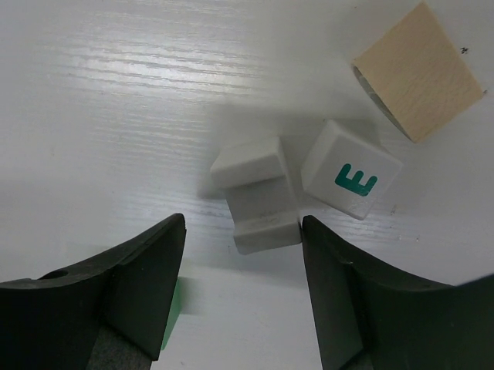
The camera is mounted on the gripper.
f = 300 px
In the camera view, does sliding the white block at 249,171 away from the tan block at 414,68 mean moving it right or left?
[A] left
[B] right
A
Is the list [the tan block at 414,68, the white block at 249,171] already sorted by image x from largest to smallest, with x growing rightward?
[A] no
[B] yes
B
If a printer prints this photo starting from its bottom edge, which of the white block at 249,171 or the tan block at 414,68 gets printed first?
[A] the white block
[B] the tan block
A
